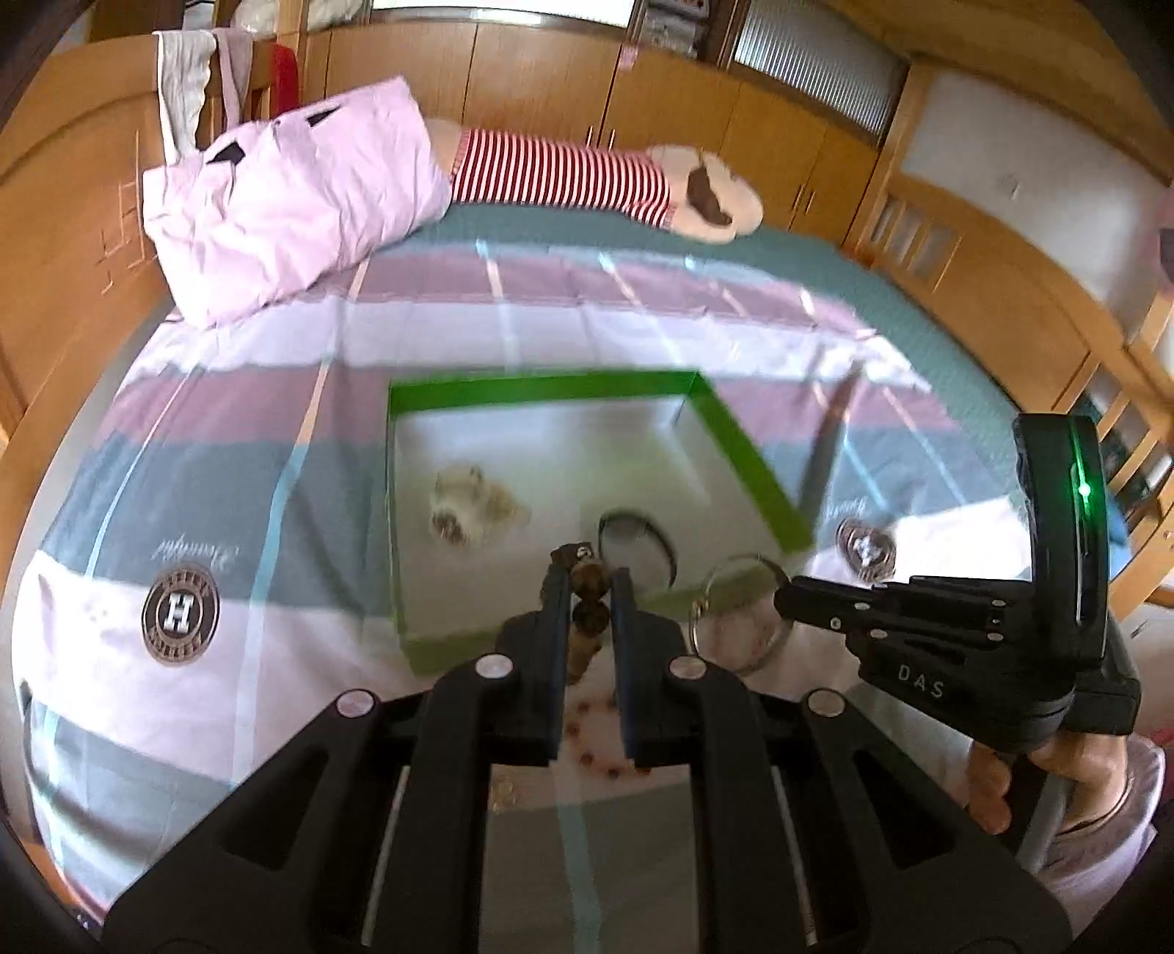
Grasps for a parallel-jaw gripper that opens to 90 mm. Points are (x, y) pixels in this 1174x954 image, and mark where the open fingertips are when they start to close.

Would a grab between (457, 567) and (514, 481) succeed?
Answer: Yes

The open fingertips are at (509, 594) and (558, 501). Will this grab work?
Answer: No

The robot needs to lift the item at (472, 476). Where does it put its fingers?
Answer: [[425, 483], [522, 536]]

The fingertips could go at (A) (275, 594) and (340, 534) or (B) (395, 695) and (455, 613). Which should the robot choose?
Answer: B

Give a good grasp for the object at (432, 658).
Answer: [[376, 583], [420, 564]]

